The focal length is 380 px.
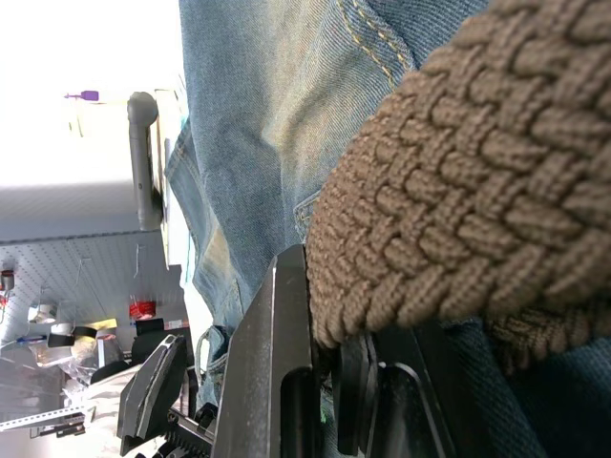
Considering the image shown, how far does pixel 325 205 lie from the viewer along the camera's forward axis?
0.239 ft

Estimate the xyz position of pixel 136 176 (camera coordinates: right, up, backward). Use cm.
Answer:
(-27.1, 7.9, -59.7)

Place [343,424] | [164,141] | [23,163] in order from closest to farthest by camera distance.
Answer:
[343,424] < [164,141] < [23,163]

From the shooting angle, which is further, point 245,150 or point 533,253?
point 245,150

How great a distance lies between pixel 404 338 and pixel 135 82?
2.791 feet

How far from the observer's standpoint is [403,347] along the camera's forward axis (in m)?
0.062

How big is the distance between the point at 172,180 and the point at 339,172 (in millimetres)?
476

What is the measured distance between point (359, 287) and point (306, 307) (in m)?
0.012

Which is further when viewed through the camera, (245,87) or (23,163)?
(23,163)

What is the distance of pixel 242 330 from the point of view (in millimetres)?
68

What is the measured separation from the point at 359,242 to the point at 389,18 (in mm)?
69

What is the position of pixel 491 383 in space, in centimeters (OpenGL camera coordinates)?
(3.7, -3.1, -7.2)

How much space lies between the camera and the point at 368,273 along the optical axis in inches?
2.28

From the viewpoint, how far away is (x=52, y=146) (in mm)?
854

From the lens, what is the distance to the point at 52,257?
1.006m

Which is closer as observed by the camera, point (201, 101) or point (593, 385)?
point (593, 385)

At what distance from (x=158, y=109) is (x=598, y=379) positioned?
0.593 m

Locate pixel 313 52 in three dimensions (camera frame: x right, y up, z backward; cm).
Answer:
(0.3, 6.0, -12.9)

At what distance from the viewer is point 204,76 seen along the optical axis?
20.6cm

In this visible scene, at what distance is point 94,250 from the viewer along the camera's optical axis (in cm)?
102.9

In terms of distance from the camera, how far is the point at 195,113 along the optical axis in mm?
204

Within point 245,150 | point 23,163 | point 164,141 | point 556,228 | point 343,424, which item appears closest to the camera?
point 556,228

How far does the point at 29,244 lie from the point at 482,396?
3.685 feet
